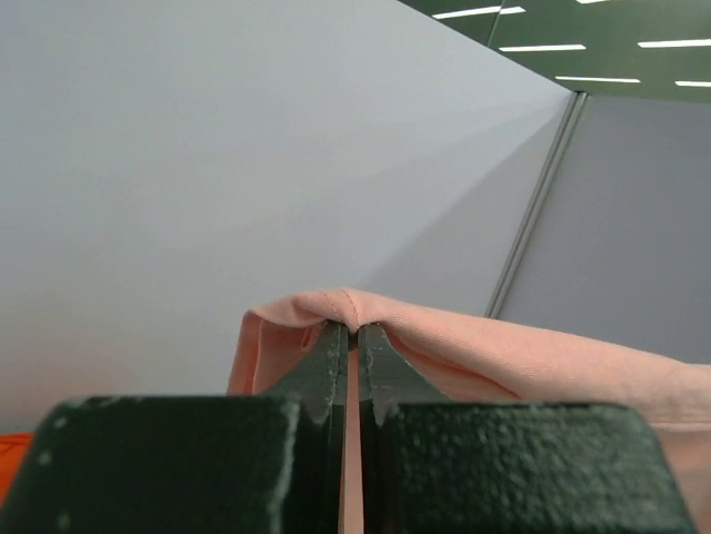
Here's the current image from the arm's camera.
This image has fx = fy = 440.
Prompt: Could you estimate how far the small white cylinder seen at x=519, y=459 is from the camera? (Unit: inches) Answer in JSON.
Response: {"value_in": null}

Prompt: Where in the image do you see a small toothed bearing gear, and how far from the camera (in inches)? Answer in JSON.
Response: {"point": null, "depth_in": null}

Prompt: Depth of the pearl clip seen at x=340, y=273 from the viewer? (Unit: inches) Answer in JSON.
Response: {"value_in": null}

